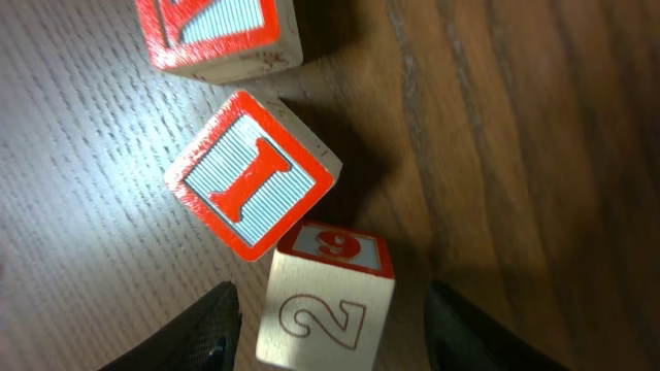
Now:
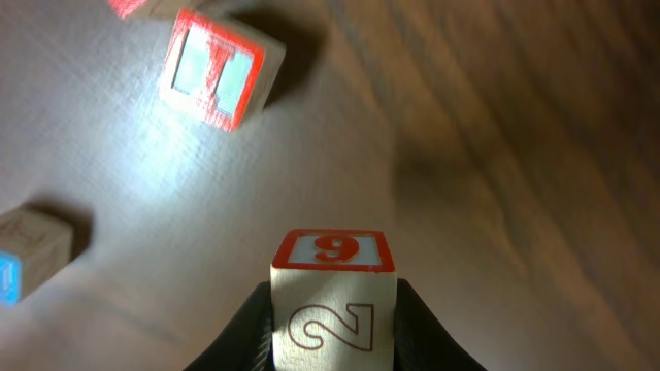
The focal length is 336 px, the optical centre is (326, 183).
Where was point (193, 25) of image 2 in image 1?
[246, 115]
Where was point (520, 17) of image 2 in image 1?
[625, 226]
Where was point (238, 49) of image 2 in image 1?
[296, 167]
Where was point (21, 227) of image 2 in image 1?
out of view
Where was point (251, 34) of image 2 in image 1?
[311, 143]
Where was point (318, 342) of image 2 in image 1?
moved
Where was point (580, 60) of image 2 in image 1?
out of view
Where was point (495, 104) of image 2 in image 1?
[567, 312]
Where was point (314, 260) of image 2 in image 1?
on the gripper
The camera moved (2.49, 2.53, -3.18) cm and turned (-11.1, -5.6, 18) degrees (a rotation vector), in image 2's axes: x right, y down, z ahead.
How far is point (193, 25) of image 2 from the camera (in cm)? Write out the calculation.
In image 1: (246, 115)
Lens distortion: small
With the camera's turn undone = (246, 115) rotated by (11.1, 5.6, -18) degrees = (249, 72)
Parallax in x = 249 - 193 = 56 px
Pixels from centre = 249 - 326 = -77 px
Depth = (focal length * move right - pixels from centre * move ahead) / parallax = (336 * 2.49 - (-77) * (-3.18)) / 56 = (836.64 - 244.86) / 56 = 591.78 / 56 = 10.6 cm
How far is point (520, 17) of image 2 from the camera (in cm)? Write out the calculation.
In image 1: (625, 226)
Lens distortion: small
With the camera's turn undone = (625, 226) rotated by (11.1, 5.6, -18) degrees = (685, 51)
Parallax in x = 685 - 520 = 165 px
Pixels from centre = 685 - 326 = 359 px
Depth = (focal length * move right - pixels from centre * move ahead) / parallax = (336 * 2.49 - 359 * (-3.18)) / 165 = (836.64 - (-1141.62)) / 165 = 1978.26 / 165 = 12.0 cm
